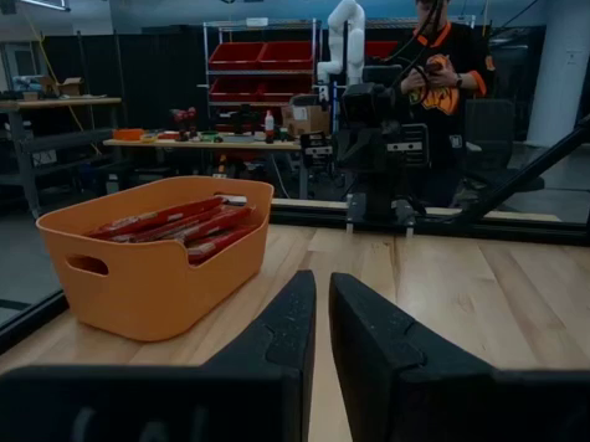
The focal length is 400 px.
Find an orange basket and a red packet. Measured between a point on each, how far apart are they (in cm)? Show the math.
Orange basket: pixel (140, 294), depth: about 39.4 cm
Red packet: pixel (129, 225), depth: about 47.3 cm
Offset in the image plane: about 8.0 cm
Depth offset = 47.3 - 39.4 = 7.9 cm
Distance = sqrt(offset in the image plane^2 + depth offset^2) = sqrt(8.0^2 + 7.9^2) = 11.2 cm
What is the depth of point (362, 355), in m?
0.077
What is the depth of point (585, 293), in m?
0.526
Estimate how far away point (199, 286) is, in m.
0.439
